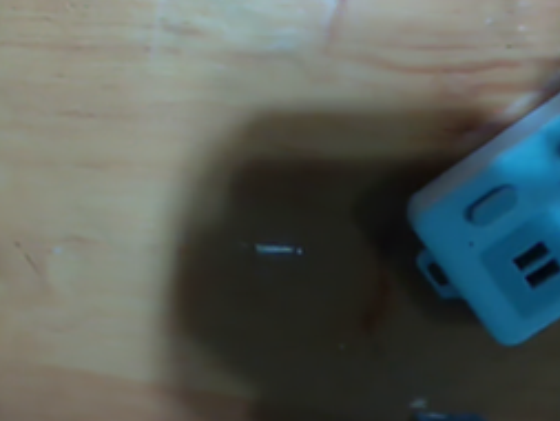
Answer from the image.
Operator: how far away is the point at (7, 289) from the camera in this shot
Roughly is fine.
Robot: 44 cm.
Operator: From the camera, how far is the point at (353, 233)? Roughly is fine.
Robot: 43 cm.
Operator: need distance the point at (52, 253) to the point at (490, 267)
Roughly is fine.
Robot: 19 cm.
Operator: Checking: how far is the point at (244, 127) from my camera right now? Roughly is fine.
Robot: 42 cm.
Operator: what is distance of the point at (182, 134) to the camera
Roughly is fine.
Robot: 42 cm.
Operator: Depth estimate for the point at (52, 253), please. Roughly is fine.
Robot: 43 cm.
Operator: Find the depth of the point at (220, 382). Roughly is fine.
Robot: 45 cm.
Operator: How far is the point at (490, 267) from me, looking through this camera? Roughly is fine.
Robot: 40 cm.
